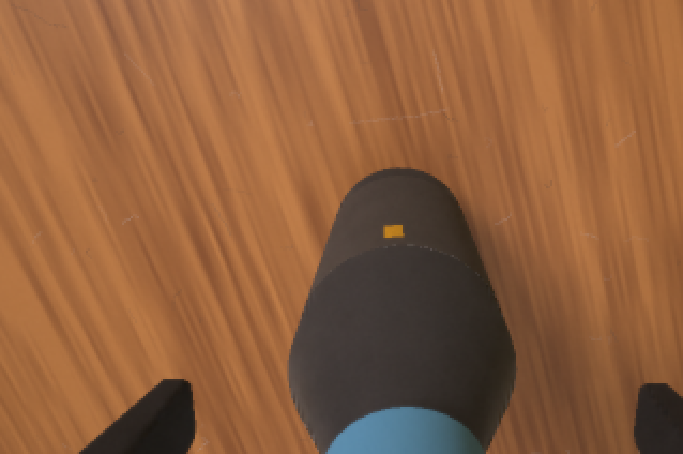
For alignment with point 523,266, is a rightward move of the end effector required?
yep

How much further along its pointing direction must the tool tip go to reach the level of point 523,266 in cm? Round it. Just the number.
13

